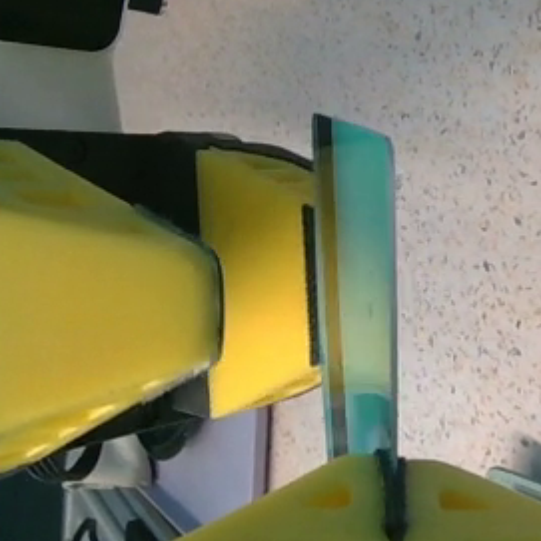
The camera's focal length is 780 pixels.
Prompt: How far does the teal credit card at x=356, y=286 lie from the point of view of this shot? Round it.
Response: about 0.09m

Prompt: How long would the teal credit card at x=356, y=286 be if I held it up to a ruler? Round it.
Response: about 0.04m

